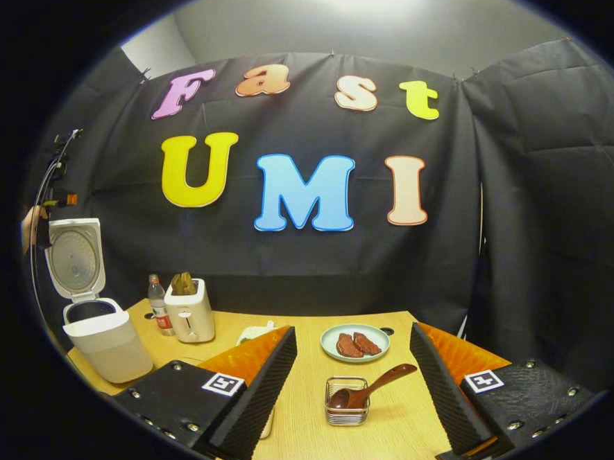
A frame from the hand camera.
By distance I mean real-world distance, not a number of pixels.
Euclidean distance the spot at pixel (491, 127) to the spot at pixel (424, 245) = 70.8 cm.
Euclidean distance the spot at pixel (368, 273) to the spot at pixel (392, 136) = 62.8 cm.
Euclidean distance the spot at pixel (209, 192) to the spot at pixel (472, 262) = 110.2 cm.
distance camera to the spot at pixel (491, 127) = 63.7 cm.
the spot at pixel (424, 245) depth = 78.4 cm.
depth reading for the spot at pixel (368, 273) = 78.6 cm.
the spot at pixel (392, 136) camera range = 78.1 cm.
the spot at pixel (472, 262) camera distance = 74.3 cm.
